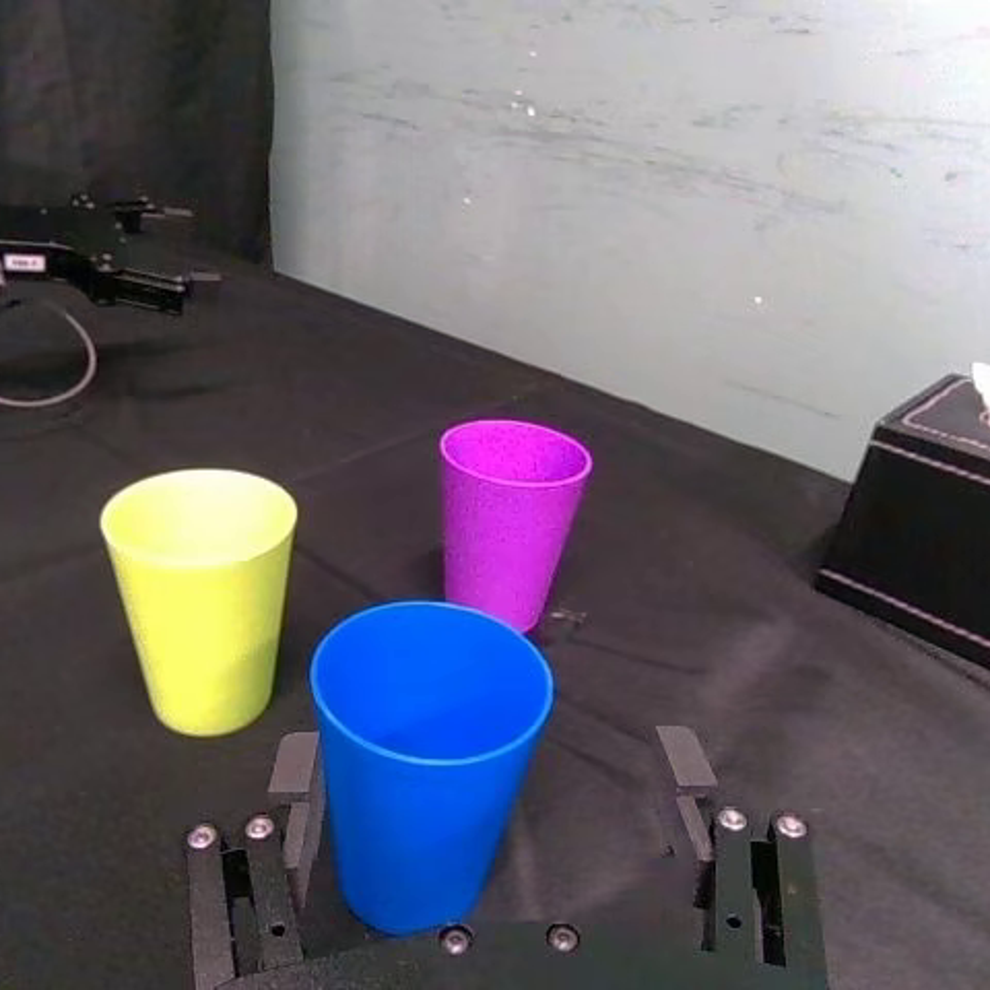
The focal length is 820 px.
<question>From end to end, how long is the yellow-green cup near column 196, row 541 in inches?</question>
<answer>4 inches</answer>
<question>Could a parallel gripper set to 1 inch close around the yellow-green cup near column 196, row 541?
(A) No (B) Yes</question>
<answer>A</answer>
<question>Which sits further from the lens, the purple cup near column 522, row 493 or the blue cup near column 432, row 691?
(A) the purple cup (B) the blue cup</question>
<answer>A</answer>
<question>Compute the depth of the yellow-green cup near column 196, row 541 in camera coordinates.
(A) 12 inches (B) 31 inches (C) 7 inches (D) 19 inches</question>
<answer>A</answer>
